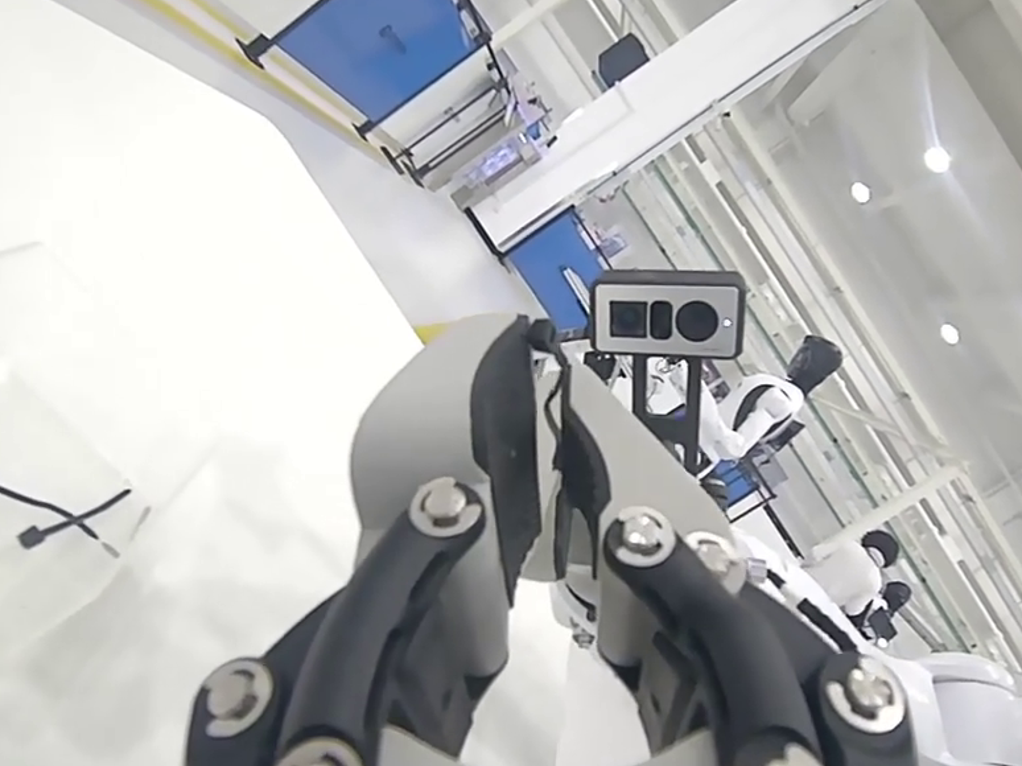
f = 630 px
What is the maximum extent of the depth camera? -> About 6.3 centimeters.
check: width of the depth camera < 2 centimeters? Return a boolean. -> False
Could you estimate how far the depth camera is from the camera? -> Maybe 26.9 centimeters.
